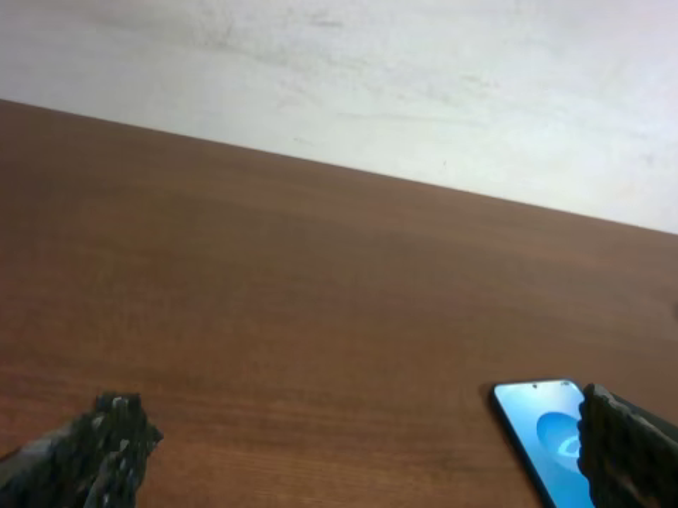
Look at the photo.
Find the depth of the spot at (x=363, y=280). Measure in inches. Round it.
The camera is 16 in from the spot at (x=363, y=280).
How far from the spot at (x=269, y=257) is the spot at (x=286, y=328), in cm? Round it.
That's roughly 9 cm.
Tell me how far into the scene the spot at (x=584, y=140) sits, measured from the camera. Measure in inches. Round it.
The depth is 23 in.
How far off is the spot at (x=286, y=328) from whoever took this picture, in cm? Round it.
35 cm from the camera.
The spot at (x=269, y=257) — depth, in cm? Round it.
It's about 42 cm away.
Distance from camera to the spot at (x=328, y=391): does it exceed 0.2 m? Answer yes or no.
yes
